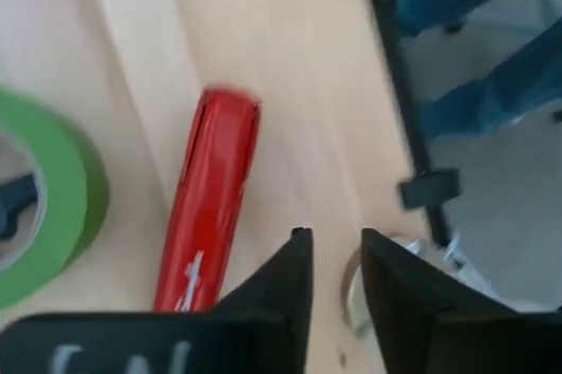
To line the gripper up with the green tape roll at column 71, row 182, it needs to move 5.3 inches to the left.
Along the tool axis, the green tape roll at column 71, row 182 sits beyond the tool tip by 2.8 inches.
